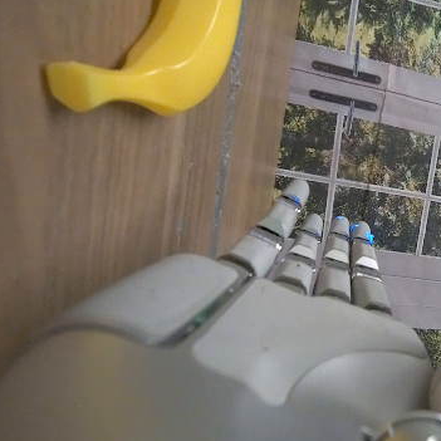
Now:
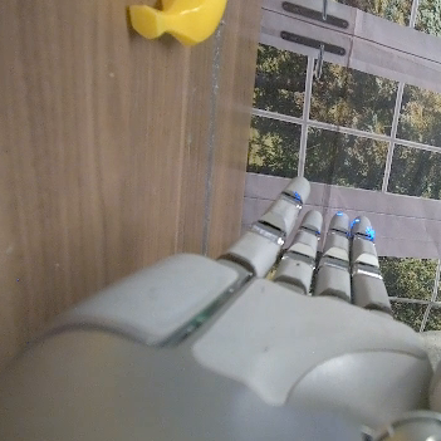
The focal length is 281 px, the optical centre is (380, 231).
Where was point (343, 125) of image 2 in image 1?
[373, 182]
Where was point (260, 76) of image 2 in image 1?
[287, 135]
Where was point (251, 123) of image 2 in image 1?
[275, 184]
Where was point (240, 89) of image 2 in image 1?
[262, 151]
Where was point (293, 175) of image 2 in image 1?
hidden
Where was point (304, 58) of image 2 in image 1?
[333, 115]
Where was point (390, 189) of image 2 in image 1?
[425, 251]
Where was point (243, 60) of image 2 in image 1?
[266, 121]
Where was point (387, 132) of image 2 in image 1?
[422, 189]
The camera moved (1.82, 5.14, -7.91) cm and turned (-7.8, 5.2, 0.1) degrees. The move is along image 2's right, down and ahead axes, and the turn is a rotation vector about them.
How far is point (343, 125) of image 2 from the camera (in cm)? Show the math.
In image 1: (373, 182)
Lens distortion: small, but non-square pixels can throw off triangulation
Depth ≈ 61.2 cm
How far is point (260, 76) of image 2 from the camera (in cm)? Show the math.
In image 1: (287, 135)
Lens distortion: small, but non-square pixels can throw off triangulation
Depth ≈ 54.8 cm
